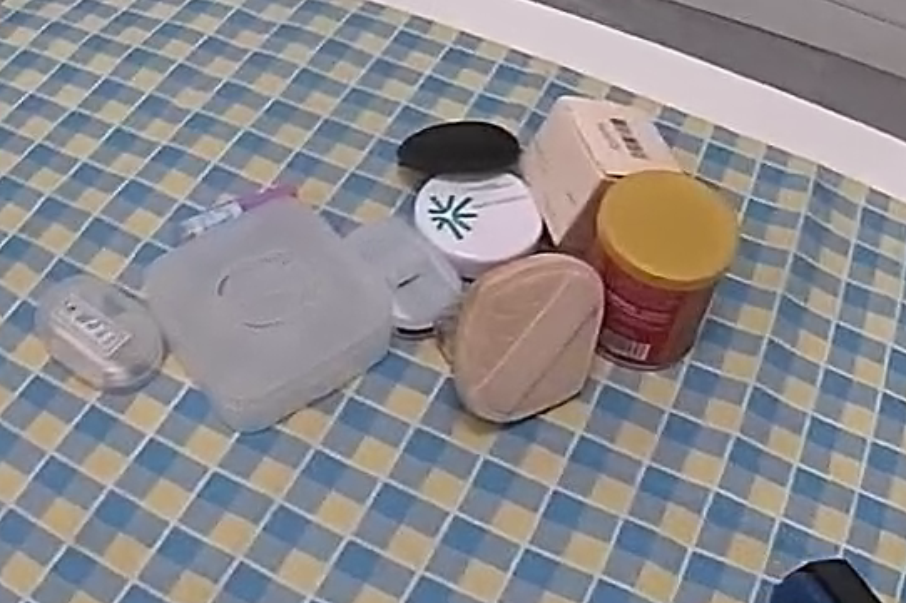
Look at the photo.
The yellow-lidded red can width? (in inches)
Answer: 1.9in.
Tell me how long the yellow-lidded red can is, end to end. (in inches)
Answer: 3.2in.
